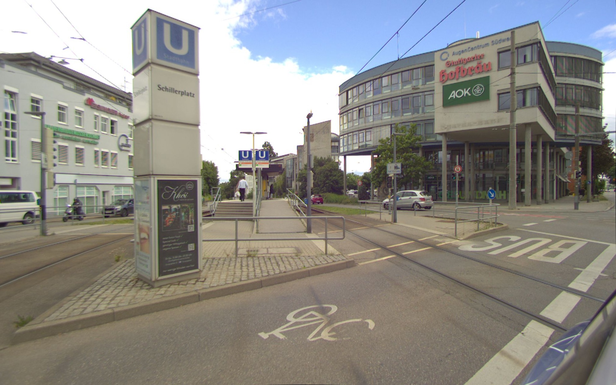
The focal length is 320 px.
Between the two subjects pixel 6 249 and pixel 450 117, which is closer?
pixel 6 249

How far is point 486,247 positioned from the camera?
822 cm

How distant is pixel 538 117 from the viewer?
2566 cm

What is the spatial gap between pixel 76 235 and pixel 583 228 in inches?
713

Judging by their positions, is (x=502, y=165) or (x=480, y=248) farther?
(x=502, y=165)

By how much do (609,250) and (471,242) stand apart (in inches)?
114

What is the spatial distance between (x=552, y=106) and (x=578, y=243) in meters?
29.4

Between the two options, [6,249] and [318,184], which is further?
[318,184]

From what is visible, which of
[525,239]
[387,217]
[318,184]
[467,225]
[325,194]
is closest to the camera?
[525,239]

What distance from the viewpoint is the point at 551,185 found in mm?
37451

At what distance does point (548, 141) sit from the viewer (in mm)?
37536

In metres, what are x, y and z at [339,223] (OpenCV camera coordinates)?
(1.62, 1.54, 14.55)

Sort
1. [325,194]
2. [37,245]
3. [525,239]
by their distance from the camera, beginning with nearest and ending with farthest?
1. [37,245]
2. [525,239]
3. [325,194]

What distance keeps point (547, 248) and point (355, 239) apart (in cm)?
484

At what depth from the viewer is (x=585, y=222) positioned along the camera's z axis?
14.1 metres

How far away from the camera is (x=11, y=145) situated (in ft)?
74.5

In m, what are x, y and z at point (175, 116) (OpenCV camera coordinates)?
(-1.88, -1.02, 4.66)

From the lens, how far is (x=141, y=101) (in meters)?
4.65

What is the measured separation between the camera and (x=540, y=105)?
25696mm

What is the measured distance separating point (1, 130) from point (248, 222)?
1974 centimetres

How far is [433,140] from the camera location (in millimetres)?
39648

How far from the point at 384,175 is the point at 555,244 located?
2734 cm

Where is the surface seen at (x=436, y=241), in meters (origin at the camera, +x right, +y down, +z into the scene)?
(3.81, 1.46, 9.15)
